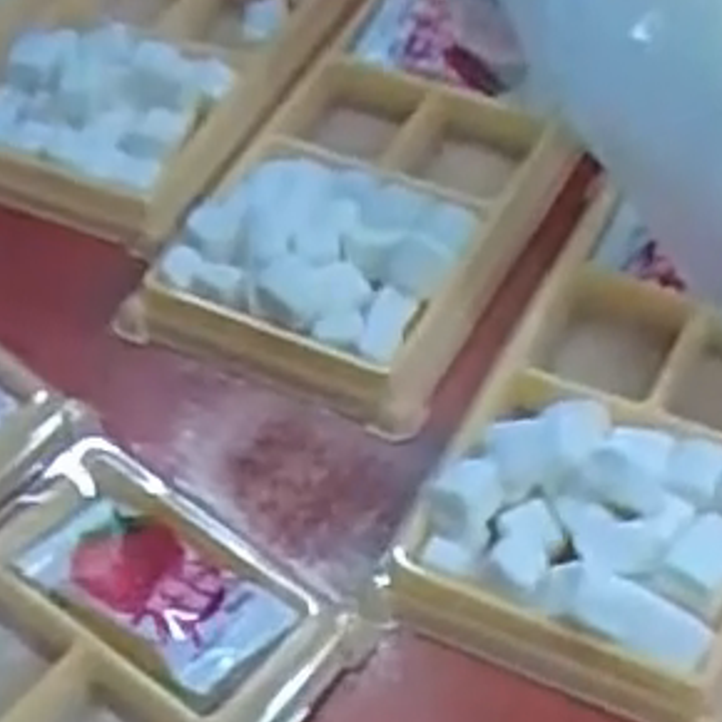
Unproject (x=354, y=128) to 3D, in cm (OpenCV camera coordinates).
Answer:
(-0.2, -6.2, 40.8)

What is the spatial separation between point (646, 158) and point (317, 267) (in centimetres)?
8.4

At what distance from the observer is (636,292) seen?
35.2cm

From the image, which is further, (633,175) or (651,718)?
(633,175)

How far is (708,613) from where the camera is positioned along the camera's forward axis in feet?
0.949

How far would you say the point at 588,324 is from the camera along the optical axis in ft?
1.158

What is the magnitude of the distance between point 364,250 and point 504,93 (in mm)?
66

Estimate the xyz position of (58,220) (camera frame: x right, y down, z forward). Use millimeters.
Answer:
(-78, -36, 393)

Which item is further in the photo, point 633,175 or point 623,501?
point 633,175

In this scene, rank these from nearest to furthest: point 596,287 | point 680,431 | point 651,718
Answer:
point 651,718, point 680,431, point 596,287

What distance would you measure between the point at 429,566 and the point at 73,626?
0.242ft

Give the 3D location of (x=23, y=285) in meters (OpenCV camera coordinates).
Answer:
(-0.086, -0.019, 0.386)

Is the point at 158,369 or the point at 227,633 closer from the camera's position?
the point at 227,633

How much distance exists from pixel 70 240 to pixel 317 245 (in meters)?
0.071

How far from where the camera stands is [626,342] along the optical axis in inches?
13.74

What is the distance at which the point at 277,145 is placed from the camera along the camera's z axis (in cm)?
39.7

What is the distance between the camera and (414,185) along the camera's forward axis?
1.237 feet

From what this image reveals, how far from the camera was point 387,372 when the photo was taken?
1.115 feet

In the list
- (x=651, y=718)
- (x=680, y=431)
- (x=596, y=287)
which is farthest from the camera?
(x=596, y=287)

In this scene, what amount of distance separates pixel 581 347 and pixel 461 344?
0.029m

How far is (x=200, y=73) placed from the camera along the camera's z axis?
40.5 centimetres

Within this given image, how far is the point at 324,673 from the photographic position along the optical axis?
11.78 inches

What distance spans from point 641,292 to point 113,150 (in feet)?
0.463
